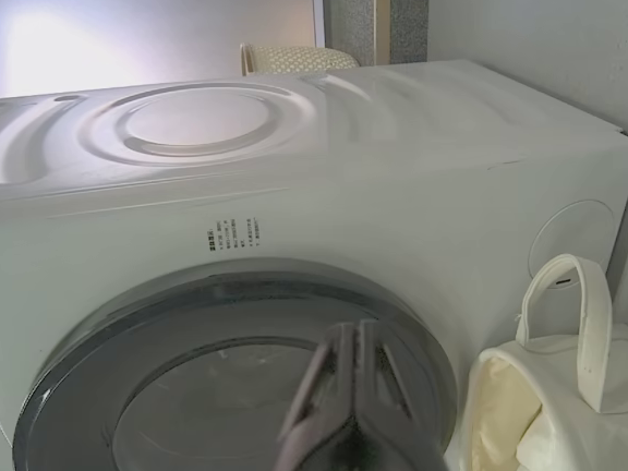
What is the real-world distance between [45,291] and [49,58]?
3.123 feet

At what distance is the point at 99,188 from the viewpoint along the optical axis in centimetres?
50.1

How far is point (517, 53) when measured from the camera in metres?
0.851

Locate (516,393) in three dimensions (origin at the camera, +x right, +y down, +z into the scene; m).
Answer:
(0.250, 0.198, 0.647)

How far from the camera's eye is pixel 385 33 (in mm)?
1115

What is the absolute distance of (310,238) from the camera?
1.711 ft

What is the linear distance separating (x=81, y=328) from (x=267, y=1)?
103.0 centimetres

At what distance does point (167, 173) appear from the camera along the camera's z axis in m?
0.527

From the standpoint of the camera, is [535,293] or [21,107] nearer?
[535,293]

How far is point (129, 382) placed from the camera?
21.49 inches

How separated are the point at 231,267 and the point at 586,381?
33.8cm

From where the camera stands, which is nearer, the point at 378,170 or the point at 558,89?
the point at 378,170

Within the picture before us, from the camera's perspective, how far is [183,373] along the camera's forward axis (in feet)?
1.885

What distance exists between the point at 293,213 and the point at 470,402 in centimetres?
35.4

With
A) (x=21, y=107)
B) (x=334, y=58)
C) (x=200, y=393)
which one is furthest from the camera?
(x=334, y=58)

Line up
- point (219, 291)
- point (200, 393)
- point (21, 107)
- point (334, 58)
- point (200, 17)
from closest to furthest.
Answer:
point (219, 291) < point (200, 393) < point (21, 107) < point (334, 58) < point (200, 17)

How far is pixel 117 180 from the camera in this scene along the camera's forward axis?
514 millimetres

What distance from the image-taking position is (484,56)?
95.5cm

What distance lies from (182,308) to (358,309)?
0.535 feet

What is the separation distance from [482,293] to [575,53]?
14.37 inches

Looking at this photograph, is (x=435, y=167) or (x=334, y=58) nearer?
(x=435, y=167)

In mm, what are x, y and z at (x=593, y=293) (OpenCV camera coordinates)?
(245, 52, 455)

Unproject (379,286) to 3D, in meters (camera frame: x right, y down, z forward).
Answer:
(0.065, 0.052, 0.539)
